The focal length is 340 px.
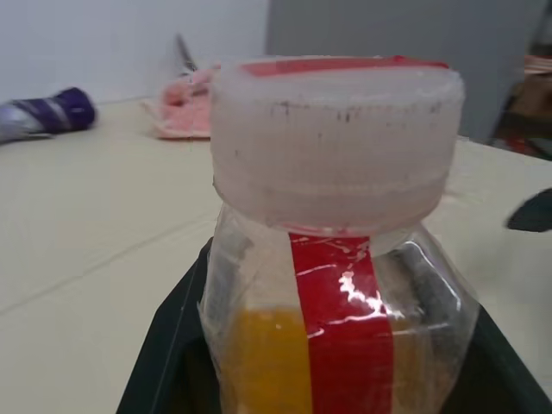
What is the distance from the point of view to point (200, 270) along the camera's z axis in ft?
0.240

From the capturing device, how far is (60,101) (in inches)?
17.06

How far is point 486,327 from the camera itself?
0.225 ft

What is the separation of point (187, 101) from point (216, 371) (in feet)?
1.750

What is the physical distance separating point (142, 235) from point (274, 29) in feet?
2.391

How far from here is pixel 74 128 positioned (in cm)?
44.8

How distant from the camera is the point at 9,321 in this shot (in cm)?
19.6

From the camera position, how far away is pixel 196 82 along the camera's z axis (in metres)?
0.550

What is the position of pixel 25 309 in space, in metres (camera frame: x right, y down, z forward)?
(-0.155, 0.061, 0.204)

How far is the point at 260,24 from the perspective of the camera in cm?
82.9

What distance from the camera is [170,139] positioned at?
1.530ft

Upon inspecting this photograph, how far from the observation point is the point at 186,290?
2.79 inches

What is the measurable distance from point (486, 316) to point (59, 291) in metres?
0.240

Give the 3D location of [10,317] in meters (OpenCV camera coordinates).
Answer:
(-0.159, 0.065, 0.198)

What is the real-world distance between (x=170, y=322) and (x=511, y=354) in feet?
0.213

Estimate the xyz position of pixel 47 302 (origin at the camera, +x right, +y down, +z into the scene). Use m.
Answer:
(-0.145, 0.059, 0.211)
